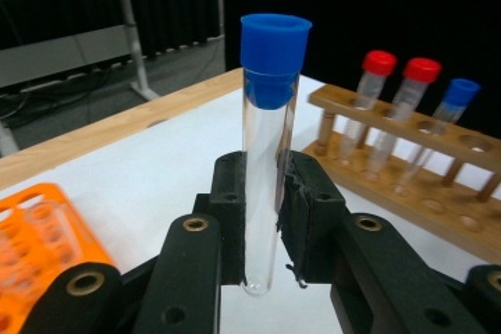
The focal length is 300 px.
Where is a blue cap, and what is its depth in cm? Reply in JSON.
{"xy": [464, 88], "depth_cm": 20.9}
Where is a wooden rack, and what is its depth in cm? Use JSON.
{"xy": [457, 212], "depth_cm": 26.6}
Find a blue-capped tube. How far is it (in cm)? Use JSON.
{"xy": [274, 32], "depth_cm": 5.5}
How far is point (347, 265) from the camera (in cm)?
7.1
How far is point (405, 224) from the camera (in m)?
0.273
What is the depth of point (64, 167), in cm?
33.8
